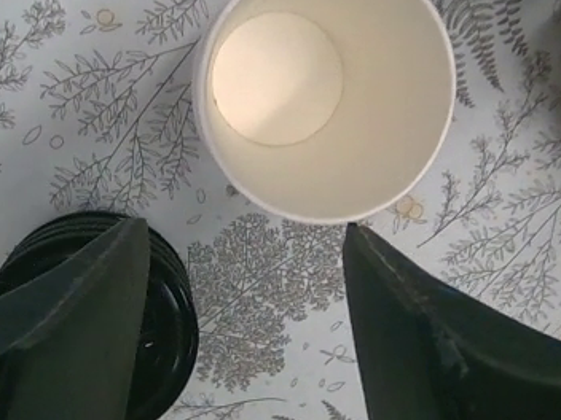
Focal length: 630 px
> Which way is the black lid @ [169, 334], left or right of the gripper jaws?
left
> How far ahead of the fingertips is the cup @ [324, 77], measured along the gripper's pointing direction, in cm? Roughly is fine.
13 cm
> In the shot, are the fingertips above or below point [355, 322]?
above
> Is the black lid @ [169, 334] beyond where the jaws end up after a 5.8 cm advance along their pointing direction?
no
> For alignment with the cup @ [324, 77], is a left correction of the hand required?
no
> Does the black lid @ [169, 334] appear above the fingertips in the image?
no
